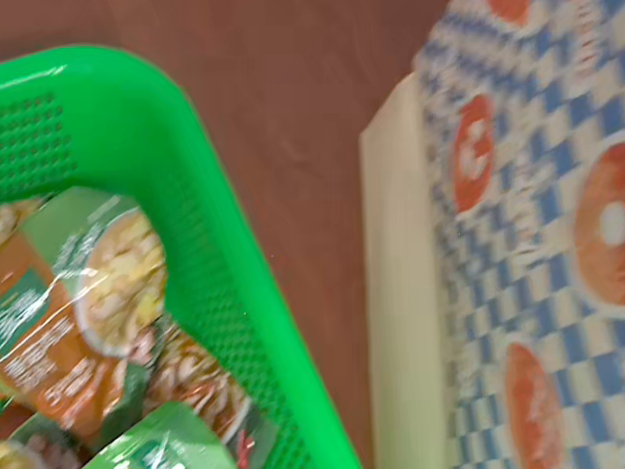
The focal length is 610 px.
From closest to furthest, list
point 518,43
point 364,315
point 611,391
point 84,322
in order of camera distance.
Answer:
point 611,391 < point 518,43 < point 84,322 < point 364,315

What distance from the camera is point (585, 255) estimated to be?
0.732 ft

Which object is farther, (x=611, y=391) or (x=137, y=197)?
(x=137, y=197)

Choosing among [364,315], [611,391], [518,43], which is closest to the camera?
[611,391]

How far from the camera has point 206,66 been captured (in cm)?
47.1

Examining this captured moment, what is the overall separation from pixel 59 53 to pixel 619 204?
0.927 ft

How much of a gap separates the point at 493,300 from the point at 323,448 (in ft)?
0.33

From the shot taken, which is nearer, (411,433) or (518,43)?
(518,43)

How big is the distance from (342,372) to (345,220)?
10.4 cm

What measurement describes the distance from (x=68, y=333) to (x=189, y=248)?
8.4 centimetres

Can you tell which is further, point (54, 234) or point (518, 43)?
point (54, 234)

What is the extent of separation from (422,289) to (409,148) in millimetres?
82

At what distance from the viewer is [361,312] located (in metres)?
0.43

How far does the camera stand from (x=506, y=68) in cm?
27.5

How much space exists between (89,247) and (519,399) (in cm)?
23.9

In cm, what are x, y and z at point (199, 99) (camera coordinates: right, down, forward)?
(-8.9, -9.7, 45.8)

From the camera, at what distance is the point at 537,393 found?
0.811 ft

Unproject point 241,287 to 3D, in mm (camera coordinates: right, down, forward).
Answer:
(-39, 26, 313)

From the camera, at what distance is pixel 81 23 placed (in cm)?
45.7

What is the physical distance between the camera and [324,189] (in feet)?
1.49

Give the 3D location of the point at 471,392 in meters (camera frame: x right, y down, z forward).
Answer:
(0.071, 0.069, 0.294)

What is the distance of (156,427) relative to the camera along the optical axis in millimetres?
308

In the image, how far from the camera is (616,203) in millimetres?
210
